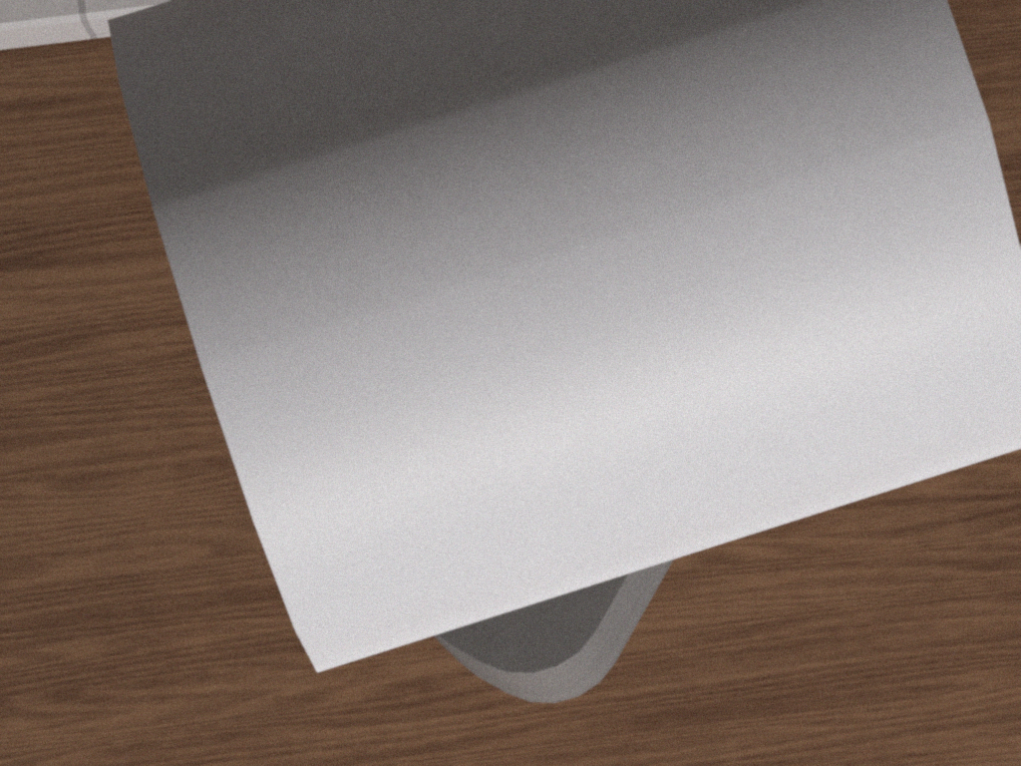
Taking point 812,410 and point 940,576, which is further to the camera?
point 940,576

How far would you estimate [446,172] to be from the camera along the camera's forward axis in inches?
16.71

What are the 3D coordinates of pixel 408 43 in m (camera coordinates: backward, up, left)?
(-0.433, 0.048, 0.014)

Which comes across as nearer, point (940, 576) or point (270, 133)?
point (270, 133)

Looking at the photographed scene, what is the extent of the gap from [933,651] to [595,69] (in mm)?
1470

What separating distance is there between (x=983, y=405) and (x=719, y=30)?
68 millimetres

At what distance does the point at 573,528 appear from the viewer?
44.4cm

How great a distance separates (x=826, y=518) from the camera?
187.2 centimetres

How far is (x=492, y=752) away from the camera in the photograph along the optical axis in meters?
1.856

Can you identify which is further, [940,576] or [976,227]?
[940,576]

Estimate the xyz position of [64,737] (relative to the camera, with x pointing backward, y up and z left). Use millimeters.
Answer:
(-1859, -214, 269)

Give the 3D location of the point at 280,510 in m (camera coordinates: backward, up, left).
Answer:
(-0.428, -0.018, 0.032)

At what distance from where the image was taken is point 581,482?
17.24 inches

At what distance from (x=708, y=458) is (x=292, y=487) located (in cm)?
6.0

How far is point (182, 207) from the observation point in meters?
0.424

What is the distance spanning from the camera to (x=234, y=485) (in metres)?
1.878

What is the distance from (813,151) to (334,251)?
67mm

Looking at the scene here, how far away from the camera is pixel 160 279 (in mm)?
1894

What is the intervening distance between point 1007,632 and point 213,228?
1489 millimetres

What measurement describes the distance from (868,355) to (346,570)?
0.262ft

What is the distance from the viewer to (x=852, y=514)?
1.873 metres
